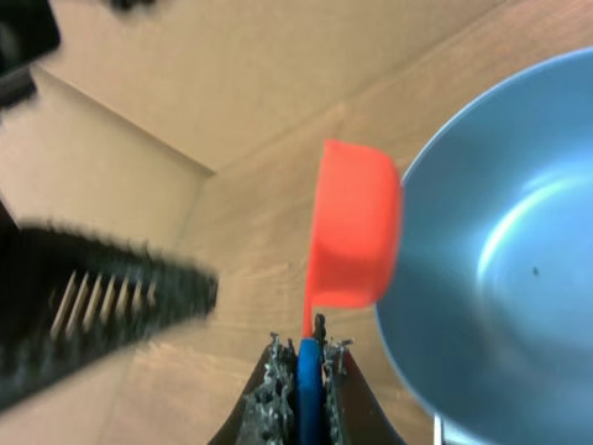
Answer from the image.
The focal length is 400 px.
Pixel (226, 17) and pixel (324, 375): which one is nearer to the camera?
Of pixel (226, 17) and pixel (324, 375), the shallower in depth is pixel (324, 375).

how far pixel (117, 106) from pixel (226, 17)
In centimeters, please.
From pixel (117, 106) to pixel (226, 17) it is 35cm.

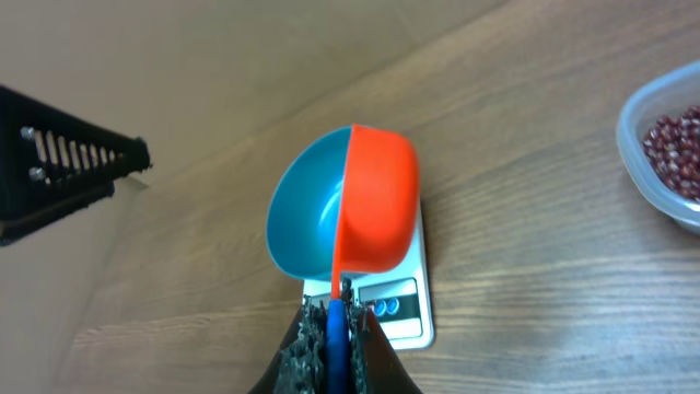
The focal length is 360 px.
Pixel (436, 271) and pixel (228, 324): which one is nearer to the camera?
Of pixel (436, 271) and pixel (228, 324), the shallower in depth is pixel (436, 271).

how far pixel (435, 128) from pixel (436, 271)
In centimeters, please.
From pixel (435, 128) to pixel (436, 271) it is 19cm.

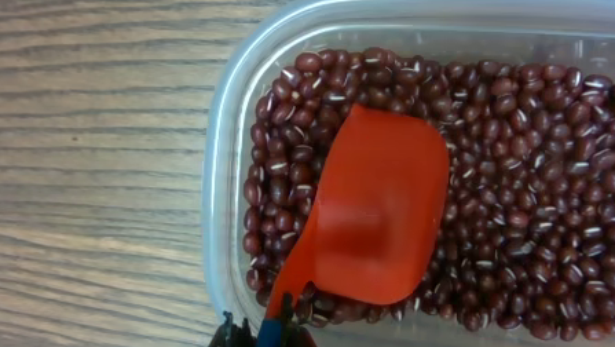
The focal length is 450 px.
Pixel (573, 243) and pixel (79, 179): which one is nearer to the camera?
Of pixel (573, 243) and pixel (79, 179), the shallower in depth is pixel (573, 243).

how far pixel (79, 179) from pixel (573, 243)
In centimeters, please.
From pixel (79, 179) to pixel (573, 243) it is 20cm.

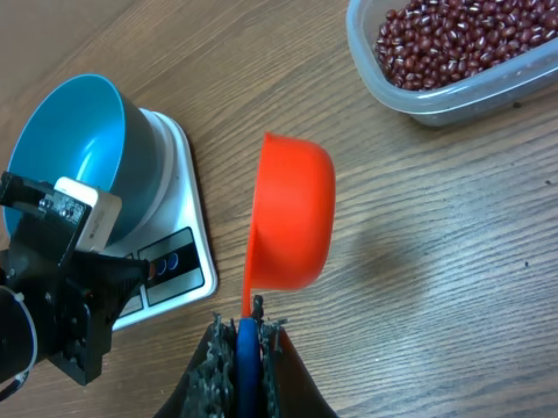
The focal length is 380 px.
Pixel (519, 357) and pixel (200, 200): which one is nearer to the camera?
Of pixel (519, 357) and pixel (200, 200), the shallower in depth is pixel (519, 357).

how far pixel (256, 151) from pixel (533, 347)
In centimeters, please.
From pixel (256, 151) to pixel (533, 347) it is 25cm.

